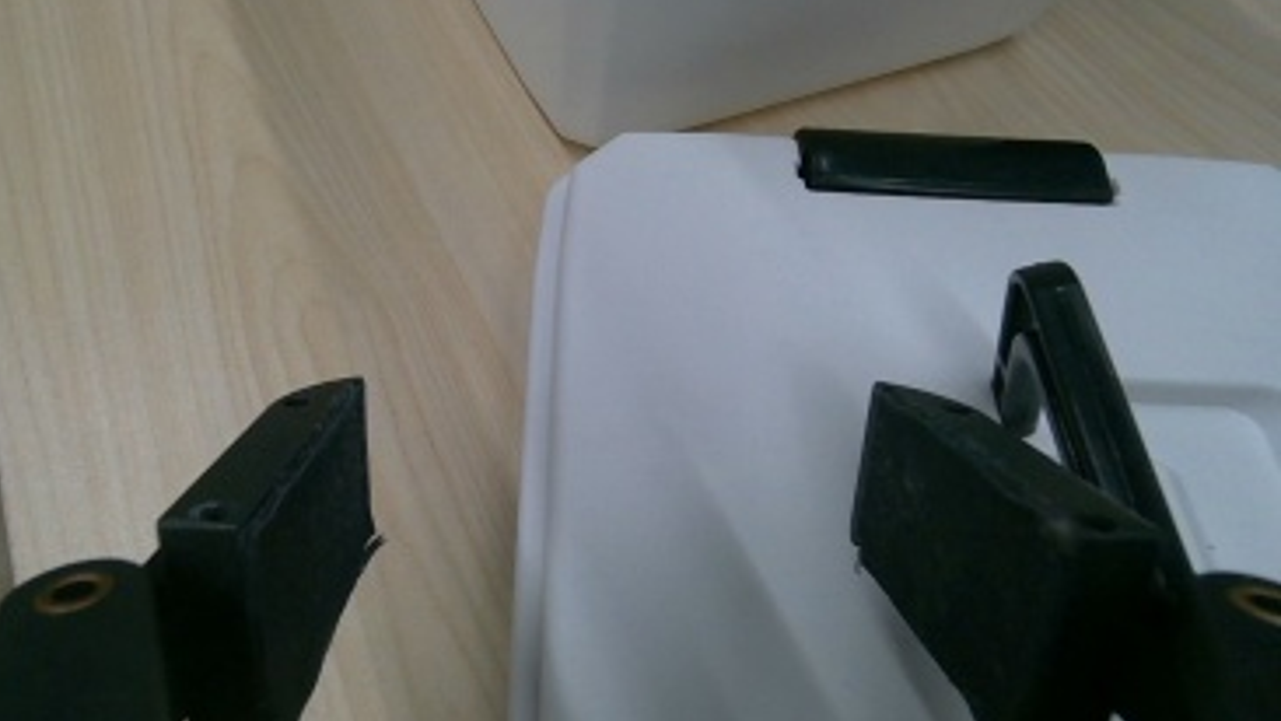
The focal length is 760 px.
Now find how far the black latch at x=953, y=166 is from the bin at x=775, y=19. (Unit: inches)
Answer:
approximately 2.1 inches
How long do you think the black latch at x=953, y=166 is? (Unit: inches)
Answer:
approximately 2.7 inches
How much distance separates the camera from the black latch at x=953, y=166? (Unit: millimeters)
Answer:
approximately 165 millimeters
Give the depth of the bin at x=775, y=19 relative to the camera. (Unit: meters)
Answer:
approximately 0.176 meters
